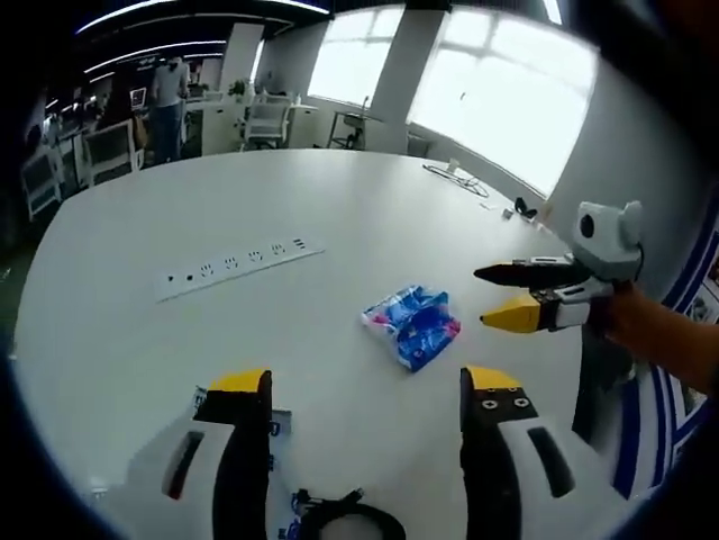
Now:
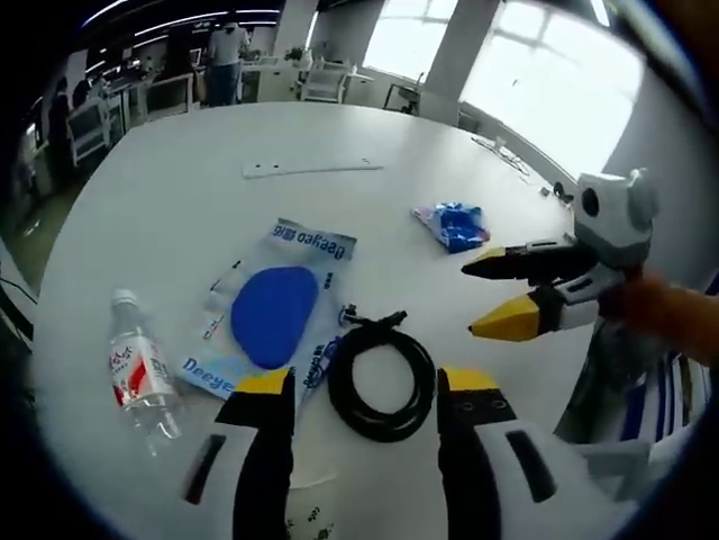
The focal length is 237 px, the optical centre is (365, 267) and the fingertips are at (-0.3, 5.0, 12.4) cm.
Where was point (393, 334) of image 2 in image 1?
[356, 506]
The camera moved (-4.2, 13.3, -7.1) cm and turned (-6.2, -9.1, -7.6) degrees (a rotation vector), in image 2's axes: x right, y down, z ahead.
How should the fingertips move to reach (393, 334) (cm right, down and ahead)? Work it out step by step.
In image 1: (356, 506)
Lens distortion: too large to triangulate
Estimated depth ≈ 22.3 cm
Right of the camera ≈ 2.7 cm
Down from the camera ≈ 6.5 cm
From the fingertips = (right, down, depth) - fingertips = (2.7, 6.5, 22.3) - (-0.3, 5.0, 12.4) = (3.0, 1.5, 9.9) cm
If I closed now, would that point be between the fingertips? no
